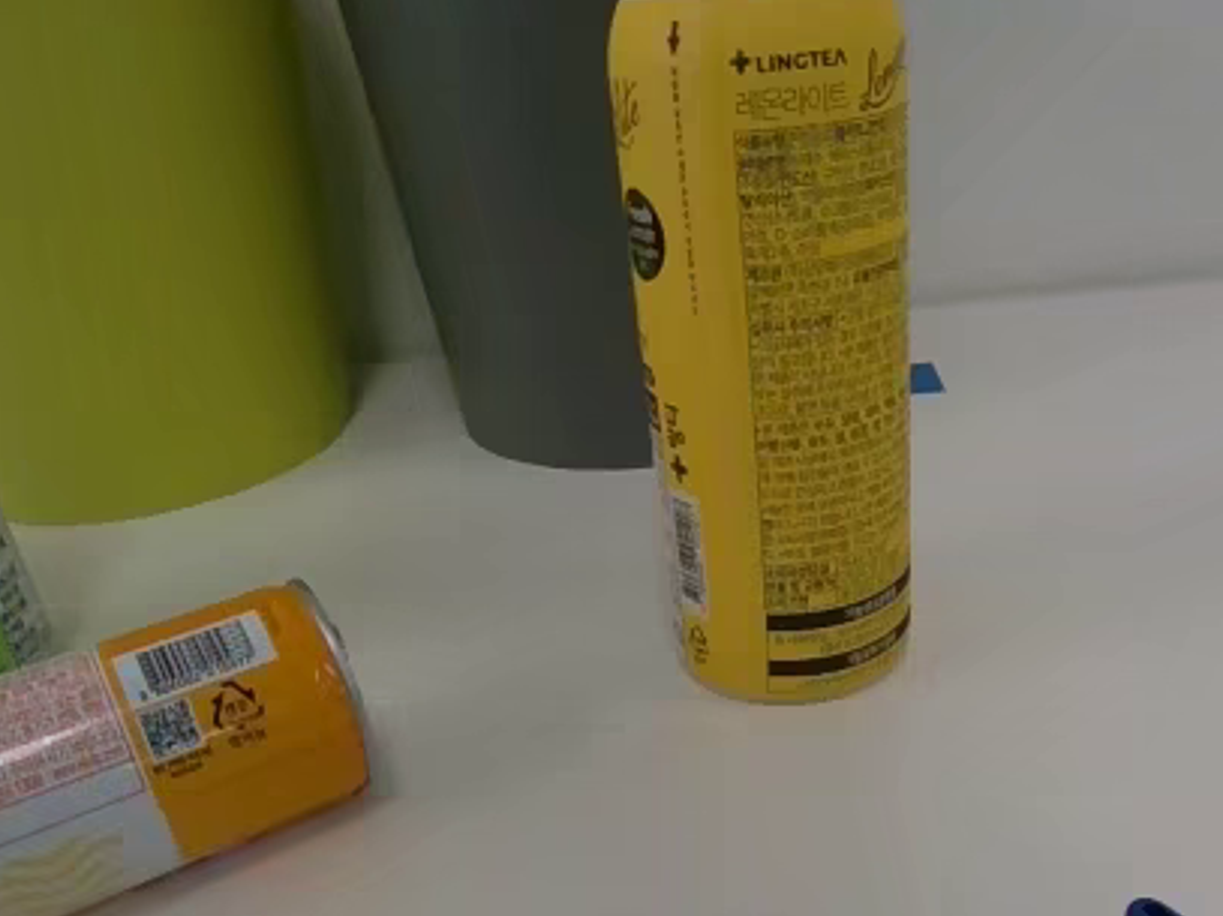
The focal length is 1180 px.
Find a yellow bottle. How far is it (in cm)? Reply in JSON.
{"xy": [767, 217], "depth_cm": 23.5}
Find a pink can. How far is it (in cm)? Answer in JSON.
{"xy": [160, 740], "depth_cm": 23.9}
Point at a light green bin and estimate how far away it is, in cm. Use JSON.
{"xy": [133, 157], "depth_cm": 38.6}
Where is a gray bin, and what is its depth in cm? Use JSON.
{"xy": [506, 97], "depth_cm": 36.8}
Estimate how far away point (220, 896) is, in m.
0.256
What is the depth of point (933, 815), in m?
0.258
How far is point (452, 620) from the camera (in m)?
0.352
